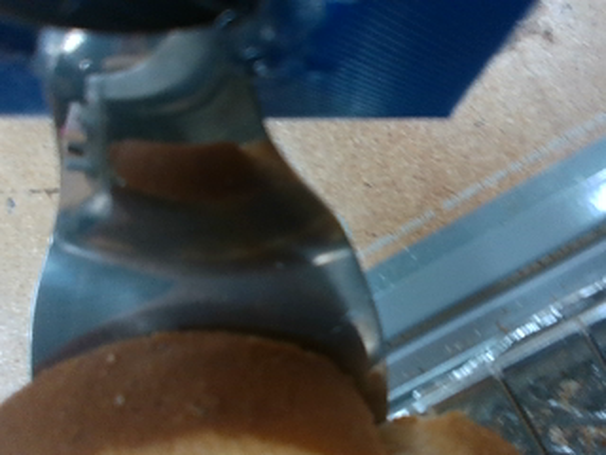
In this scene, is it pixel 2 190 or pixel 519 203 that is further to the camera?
pixel 2 190

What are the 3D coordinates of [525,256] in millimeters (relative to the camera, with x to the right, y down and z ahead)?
(61, 9, 167)

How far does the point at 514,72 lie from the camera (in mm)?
240

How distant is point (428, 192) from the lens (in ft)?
0.80

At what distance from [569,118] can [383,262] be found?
0.11m

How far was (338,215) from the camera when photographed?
9.87 inches

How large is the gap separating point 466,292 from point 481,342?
1.5 centimetres

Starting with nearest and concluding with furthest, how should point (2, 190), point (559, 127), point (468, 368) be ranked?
point (468, 368), point (559, 127), point (2, 190)

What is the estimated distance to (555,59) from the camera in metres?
0.24

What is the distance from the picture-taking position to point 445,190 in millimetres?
244

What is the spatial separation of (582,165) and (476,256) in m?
0.04

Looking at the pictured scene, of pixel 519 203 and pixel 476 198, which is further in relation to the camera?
pixel 476 198

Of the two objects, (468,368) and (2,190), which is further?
(2,190)

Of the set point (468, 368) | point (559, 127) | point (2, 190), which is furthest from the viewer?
point (2, 190)

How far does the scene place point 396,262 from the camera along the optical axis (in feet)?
0.59

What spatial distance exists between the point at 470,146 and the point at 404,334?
0.10 metres

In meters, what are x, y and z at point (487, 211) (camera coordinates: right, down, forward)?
(0.053, -0.004, 0.176)

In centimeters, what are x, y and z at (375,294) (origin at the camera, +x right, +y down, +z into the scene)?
(2.0, 2.2, 17.9)

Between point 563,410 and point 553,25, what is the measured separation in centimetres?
15.4

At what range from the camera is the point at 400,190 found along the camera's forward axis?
0.25 m

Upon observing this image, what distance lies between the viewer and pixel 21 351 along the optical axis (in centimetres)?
27.3

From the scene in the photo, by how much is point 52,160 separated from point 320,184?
12.6 cm

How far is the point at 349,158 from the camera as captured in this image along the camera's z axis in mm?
250
